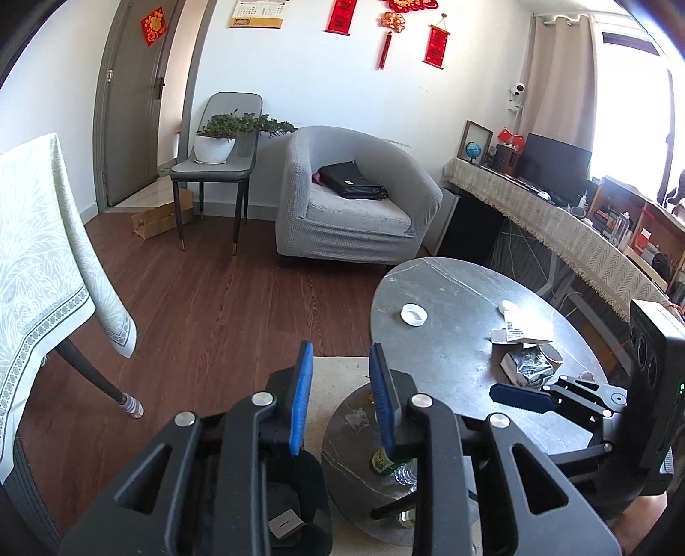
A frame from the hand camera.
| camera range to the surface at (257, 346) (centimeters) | 85 |
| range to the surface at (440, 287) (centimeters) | 39 |
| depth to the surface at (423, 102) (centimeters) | 132 |
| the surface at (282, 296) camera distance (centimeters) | 109 |
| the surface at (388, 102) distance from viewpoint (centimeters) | 131 |
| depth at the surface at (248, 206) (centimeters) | 158 |
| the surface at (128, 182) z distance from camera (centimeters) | 160 |
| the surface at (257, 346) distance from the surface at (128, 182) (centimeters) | 205 |
